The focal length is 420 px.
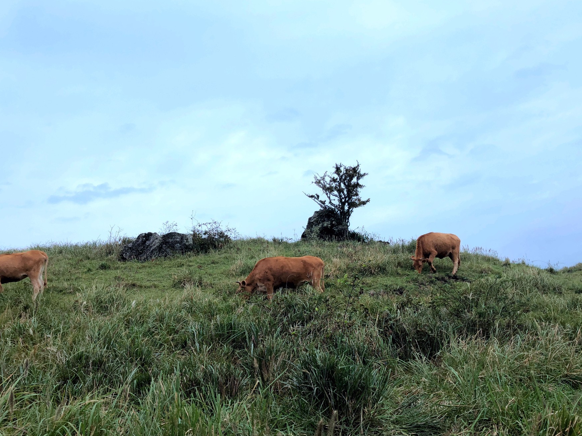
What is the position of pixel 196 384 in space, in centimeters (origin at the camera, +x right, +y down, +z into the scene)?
(-106, 188, 467)

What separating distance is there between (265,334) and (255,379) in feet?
5.45

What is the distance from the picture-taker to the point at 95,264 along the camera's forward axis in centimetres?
1575

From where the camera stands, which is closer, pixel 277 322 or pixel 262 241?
pixel 277 322

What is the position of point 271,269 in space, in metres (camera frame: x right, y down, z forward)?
(-0.49, 1.25, 10.21)

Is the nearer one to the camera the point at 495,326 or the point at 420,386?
the point at 420,386

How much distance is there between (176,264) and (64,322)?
917cm

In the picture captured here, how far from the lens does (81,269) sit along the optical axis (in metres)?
14.7

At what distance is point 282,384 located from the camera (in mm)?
4836

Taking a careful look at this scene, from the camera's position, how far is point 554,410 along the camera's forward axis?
13.3ft

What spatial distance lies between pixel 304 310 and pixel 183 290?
4.60 m

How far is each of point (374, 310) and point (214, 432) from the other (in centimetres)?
558

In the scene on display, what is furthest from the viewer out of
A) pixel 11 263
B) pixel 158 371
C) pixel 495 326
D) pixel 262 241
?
pixel 262 241

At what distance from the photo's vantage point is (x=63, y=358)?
201 inches

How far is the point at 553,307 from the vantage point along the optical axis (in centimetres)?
943

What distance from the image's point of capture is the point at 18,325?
21.1 ft

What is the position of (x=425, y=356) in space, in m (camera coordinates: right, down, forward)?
(1.98, 2.06, 6.29)

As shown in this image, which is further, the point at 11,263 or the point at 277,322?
the point at 11,263

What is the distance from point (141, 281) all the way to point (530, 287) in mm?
11243

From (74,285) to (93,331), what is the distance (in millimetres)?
6265

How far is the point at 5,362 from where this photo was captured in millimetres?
4929

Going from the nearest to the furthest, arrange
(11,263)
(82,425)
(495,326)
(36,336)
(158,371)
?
1. (82,425)
2. (158,371)
3. (36,336)
4. (495,326)
5. (11,263)

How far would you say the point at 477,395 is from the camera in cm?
439
